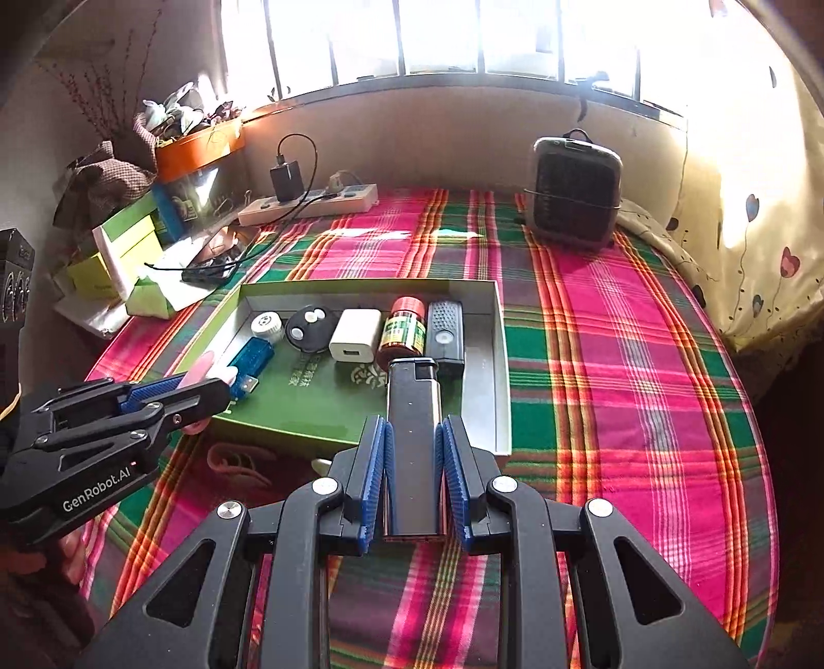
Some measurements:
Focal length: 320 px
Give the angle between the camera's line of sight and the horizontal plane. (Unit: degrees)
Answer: around 44 degrees
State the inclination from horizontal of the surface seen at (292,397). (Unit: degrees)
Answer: around 0 degrees
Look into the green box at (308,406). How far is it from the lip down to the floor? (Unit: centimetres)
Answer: around 3.3 cm
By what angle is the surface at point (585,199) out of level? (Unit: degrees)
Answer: around 85 degrees
